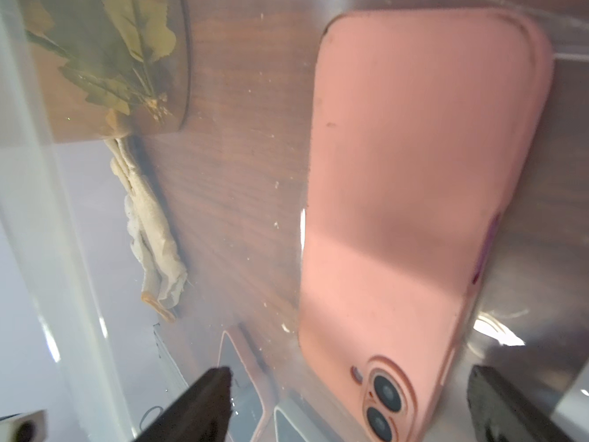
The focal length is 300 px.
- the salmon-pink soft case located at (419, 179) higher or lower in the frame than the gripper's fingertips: higher
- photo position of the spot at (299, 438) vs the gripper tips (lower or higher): lower
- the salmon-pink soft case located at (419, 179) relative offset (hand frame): 3 centimeters right; 6 centimeters up; 2 centimeters forward
